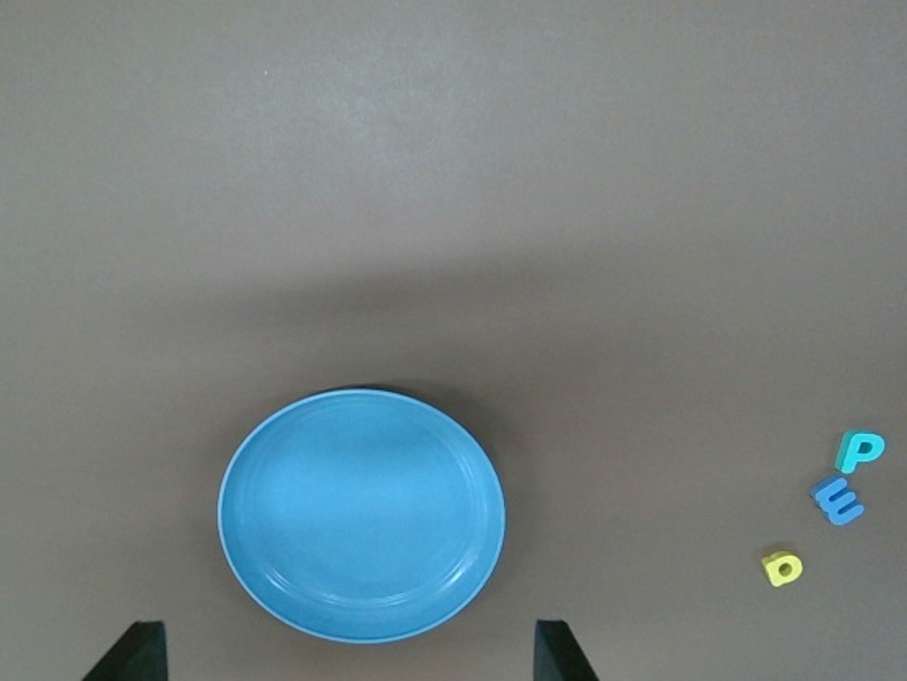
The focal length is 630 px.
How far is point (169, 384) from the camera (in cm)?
42.9
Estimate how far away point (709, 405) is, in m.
0.43
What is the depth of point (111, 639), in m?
0.49
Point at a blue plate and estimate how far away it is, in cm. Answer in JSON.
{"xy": [363, 512], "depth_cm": 45.3}
